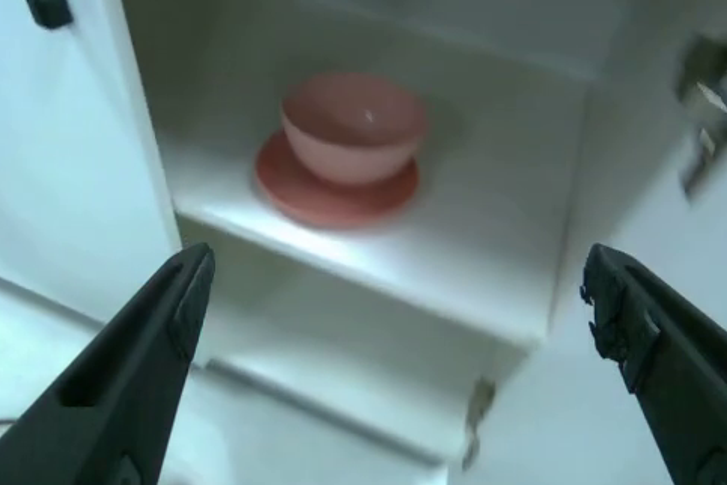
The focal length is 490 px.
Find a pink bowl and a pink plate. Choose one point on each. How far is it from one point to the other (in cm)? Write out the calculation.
Pink bowl: pixel (352, 118), depth ≈ 51.0 cm
Pink plate: pixel (322, 204), depth ≈ 46.1 cm
Gap in the image plane ≈ 10.1 cm
Depth gap = 51.0 − 46.1 = 4.9 cm
Straight-line distance = √(gap in the image plane² + depth gap²) = √(10.1² + 4.9²) = 11.2 cm
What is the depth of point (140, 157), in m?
0.404
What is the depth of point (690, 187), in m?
0.225
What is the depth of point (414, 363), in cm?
68.3
